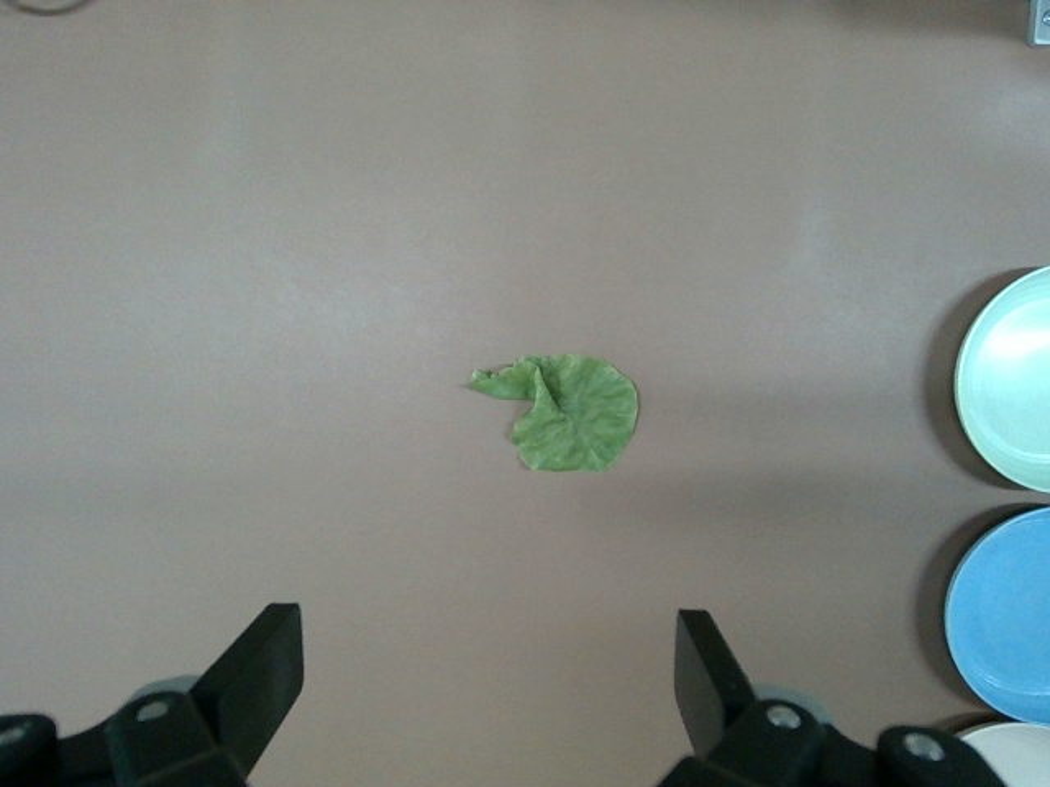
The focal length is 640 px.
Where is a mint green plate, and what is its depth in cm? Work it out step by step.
Position in the image: (1004, 356)
Edge pixels: (1002, 291), (1002, 473)
Span in pixels = 473 − 291 = 182 px
True span ≈ 15.7 cm
Depth = focal length × true span ÷ span in pixels = 640 × 15.7 ÷ 182 = 55.2 cm
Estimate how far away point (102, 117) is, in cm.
54.8
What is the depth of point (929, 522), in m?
0.570
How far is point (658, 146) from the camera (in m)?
0.549
